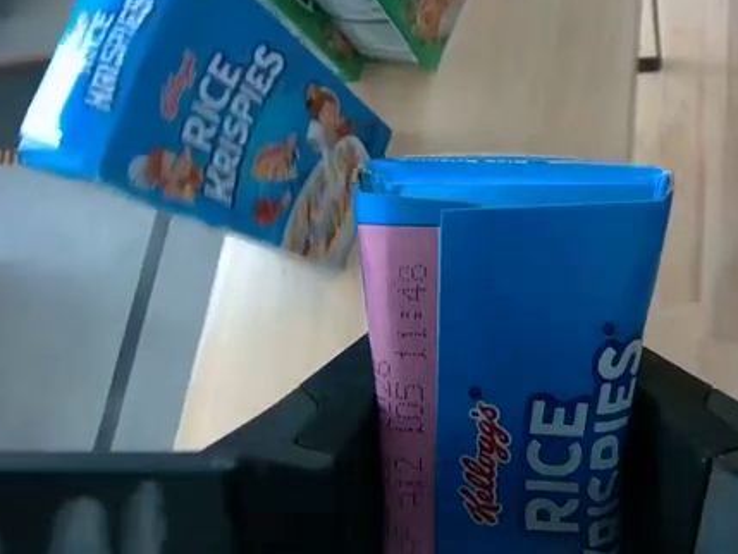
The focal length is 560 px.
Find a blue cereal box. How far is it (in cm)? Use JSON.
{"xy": [190, 112], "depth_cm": 16.9}
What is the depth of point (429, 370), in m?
0.07
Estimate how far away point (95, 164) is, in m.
0.15
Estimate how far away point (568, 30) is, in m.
0.24
